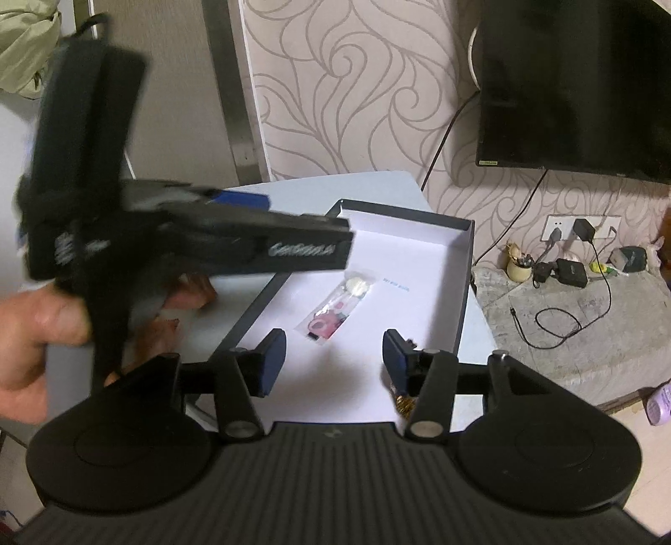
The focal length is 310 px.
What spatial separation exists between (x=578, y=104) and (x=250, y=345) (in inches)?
29.17

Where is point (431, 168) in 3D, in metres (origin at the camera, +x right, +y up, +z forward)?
(0.204, 0.195, 0.612)

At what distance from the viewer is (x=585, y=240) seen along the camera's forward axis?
0.667 m

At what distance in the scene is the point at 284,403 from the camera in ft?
0.753

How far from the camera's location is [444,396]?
0.223 feet

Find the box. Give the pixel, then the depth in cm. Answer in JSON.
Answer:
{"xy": [464, 285], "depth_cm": 27.7}

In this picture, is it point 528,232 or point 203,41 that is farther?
point 528,232

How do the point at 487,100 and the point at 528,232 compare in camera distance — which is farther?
the point at 528,232

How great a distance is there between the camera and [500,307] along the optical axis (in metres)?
0.735

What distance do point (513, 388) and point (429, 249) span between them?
30.2 cm

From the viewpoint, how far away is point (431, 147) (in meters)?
0.634

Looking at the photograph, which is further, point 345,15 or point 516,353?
point 516,353

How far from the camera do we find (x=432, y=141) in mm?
624

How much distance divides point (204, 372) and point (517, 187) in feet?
2.625

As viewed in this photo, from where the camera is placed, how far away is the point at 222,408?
0.205 ft

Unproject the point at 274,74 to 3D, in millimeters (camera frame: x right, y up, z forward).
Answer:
(-120, 378, 544)

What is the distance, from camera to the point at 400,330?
275mm

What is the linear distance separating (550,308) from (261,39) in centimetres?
94.3
